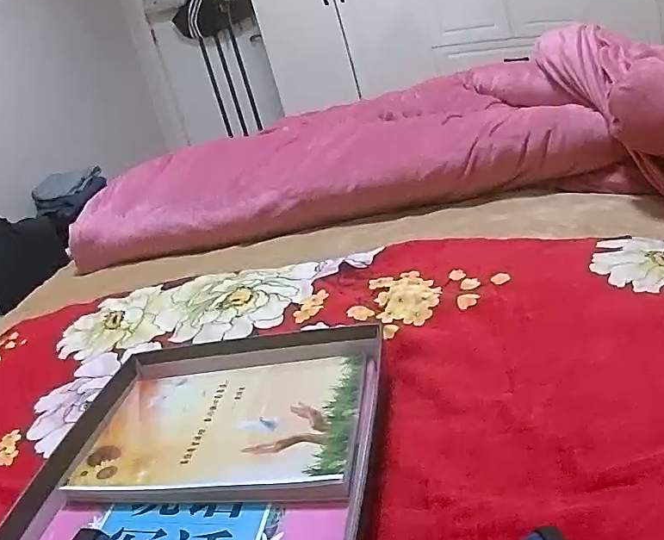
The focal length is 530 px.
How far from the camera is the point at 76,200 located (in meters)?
2.12

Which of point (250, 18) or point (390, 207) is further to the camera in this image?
point (250, 18)

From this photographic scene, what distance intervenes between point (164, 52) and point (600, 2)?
261.1cm

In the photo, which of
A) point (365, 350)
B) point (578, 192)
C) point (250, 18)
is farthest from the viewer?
point (250, 18)

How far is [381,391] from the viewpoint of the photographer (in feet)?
1.16

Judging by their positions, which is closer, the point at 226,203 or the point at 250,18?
the point at 226,203

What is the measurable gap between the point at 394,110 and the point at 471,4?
1597mm

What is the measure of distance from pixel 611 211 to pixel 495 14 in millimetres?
2147

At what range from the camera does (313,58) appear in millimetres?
2562

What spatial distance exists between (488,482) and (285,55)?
2.65 m

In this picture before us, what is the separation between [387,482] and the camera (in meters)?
0.27

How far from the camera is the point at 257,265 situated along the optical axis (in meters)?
0.68

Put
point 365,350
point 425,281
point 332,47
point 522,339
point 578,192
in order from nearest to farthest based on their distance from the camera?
1. point 522,339
2. point 365,350
3. point 425,281
4. point 578,192
5. point 332,47

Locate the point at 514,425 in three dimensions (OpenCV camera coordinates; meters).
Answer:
(0.107, 0.087, 0.285)

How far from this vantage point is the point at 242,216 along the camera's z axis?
77.8 cm

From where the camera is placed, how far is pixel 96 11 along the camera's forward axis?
2.80m

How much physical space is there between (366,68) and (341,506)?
8.416 feet

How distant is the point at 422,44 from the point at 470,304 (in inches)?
93.37

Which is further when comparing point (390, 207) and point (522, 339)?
point (390, 207)

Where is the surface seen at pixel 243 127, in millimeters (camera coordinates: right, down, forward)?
(-572, -963, 3391)

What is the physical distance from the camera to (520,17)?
7.531 feet

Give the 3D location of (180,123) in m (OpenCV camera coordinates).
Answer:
(-1.010, -1.034, 3.431)

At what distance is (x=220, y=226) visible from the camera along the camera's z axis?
2.580 ft
